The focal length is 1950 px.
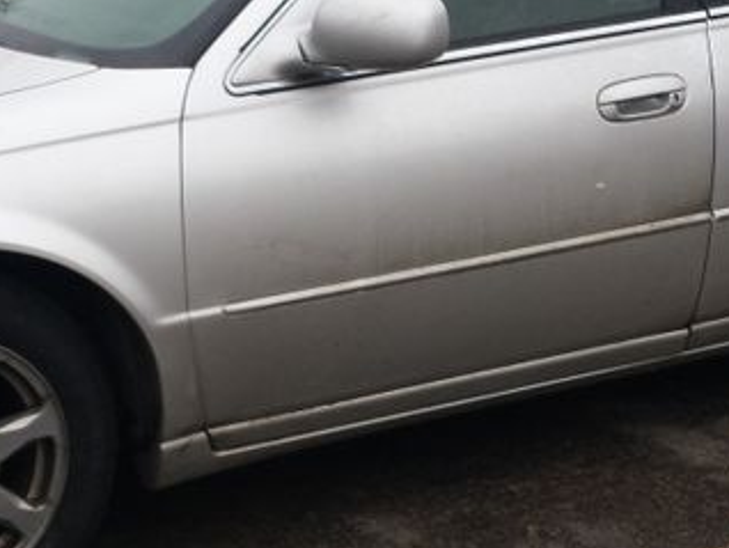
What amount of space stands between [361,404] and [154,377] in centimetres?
51

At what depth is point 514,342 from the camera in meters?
4.14

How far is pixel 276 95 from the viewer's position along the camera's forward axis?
3.73 m

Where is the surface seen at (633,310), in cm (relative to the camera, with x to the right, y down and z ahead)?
(58, 8, 428)

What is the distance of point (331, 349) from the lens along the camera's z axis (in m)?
3.86

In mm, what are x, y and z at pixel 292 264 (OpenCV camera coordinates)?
(-138, -18, 3735)

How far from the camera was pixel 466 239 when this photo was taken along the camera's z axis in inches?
156

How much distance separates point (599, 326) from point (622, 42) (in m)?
0.61

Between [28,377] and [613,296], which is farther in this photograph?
[613,296]

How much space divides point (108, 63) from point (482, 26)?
0.82m

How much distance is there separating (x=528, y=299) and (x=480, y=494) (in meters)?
0.53

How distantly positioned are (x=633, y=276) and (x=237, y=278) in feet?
3.24

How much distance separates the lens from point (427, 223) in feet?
12.8

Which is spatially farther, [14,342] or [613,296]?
[613,296]

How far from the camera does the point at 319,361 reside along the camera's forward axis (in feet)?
12.7

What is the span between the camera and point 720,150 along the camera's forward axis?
4.26 m

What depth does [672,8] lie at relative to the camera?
4295 millimetres

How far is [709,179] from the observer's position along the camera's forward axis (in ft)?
14.0

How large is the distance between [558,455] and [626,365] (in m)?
0.35

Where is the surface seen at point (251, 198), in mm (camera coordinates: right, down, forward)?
(-214, -143, 3669)
